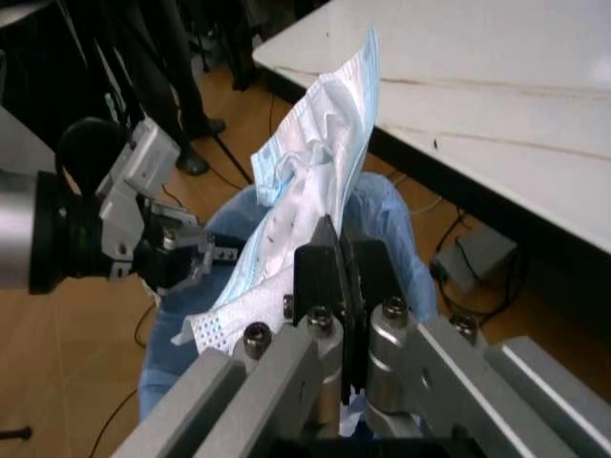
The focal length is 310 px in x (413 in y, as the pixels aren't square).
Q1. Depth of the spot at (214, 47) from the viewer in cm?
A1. 258.2

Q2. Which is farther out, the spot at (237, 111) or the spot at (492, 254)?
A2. spot at (237, 111)

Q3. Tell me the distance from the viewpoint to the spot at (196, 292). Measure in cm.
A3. 27.6

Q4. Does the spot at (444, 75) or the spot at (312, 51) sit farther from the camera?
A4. spot at (312, 51)

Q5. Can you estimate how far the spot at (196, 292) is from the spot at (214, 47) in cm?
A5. 267.4

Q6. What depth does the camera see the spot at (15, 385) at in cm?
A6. 117.2

